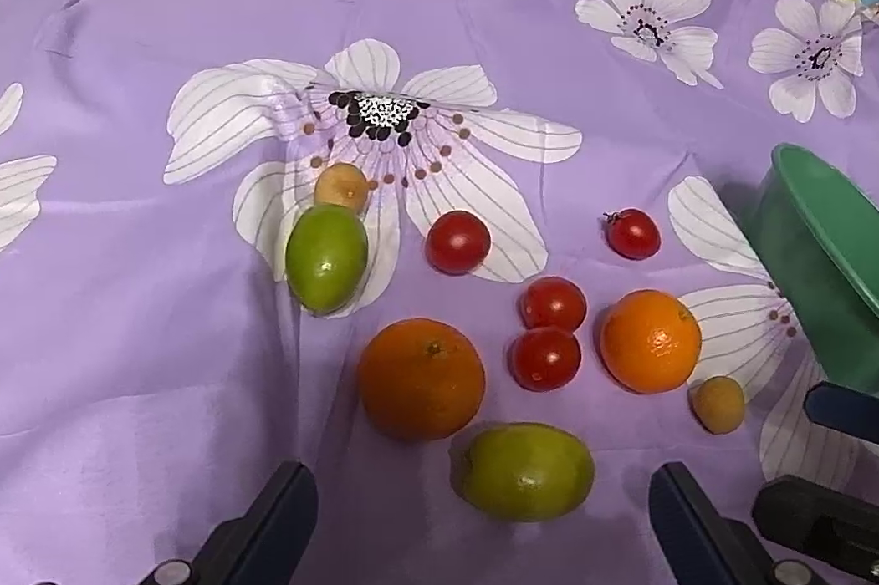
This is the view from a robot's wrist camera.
How much does the green oval fruit at pixel (523, 469) measure along its longest side, in cm? 4.7
From this photo, how wide is the green oval fruit at pixel (523, 469), in cm? 3.2
What is the depth value of the brighter orange at pixel (649, 341), in cm? 20.9
What's the depth to the green oval fruit at pixel (523, 469), in cm? 15.7
Can you tell how far the small tan round fruit at pixel (719, 401) is from the camera, in cm? 22.3
